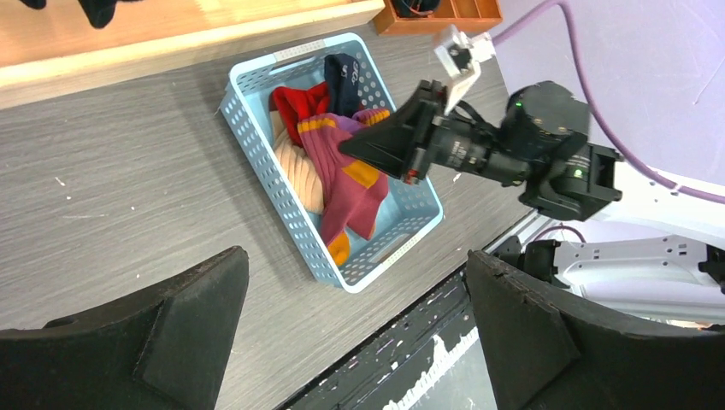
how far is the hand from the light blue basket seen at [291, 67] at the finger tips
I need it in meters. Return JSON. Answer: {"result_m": 0.392}
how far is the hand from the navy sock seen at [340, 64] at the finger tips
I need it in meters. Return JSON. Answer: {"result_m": 0.358}
